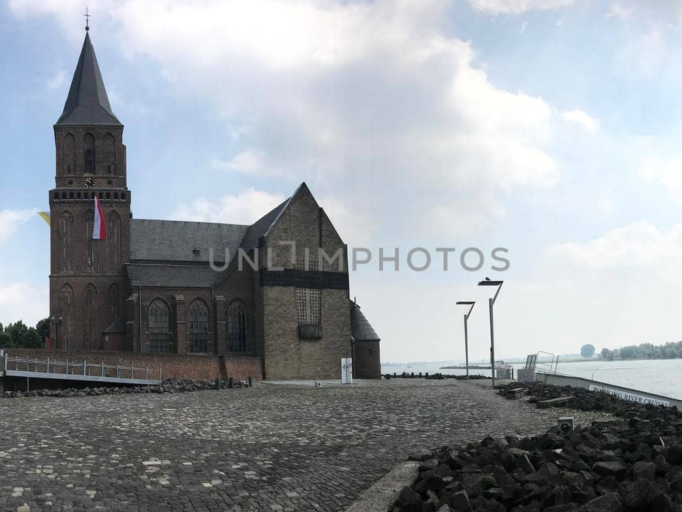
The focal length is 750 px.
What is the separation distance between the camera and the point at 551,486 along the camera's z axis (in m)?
8.75

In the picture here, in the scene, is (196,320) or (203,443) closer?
(203,443)

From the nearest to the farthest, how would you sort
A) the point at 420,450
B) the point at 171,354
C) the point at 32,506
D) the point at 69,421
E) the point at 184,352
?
1. the point at 32,506
2. the point at 420,450
3. the point at 69,421
4. the point at 171,354
5. the point at 184,352

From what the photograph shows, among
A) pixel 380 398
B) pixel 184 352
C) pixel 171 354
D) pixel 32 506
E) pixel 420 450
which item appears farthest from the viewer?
pixel 184 352

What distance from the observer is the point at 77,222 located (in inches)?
2216

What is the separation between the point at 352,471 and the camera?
12.5m

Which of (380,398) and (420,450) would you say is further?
(380,398)

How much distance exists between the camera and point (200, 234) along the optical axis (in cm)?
6163

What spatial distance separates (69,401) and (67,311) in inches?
1205

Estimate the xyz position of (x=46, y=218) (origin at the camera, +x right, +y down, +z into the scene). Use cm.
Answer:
(-2234, -284, 5743)

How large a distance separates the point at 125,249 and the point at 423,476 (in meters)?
50.0

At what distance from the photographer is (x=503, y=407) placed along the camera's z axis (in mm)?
23598

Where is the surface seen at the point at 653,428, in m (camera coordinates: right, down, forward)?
(5.54, 3.05, 13.20)

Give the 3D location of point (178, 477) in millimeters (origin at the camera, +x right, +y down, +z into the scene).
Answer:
(-2549, 3469, 11854)

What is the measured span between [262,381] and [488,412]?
2786cm

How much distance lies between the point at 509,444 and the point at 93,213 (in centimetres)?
4987

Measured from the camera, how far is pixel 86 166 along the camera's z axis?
190ft

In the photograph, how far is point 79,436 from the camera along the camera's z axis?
15595mm

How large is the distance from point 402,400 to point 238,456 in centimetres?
1361

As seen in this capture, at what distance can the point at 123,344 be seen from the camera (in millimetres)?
53622

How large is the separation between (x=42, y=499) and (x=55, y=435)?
5.61 meters

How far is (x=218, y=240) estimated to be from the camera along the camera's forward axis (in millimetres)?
61947

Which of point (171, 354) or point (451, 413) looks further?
point (171, 354)
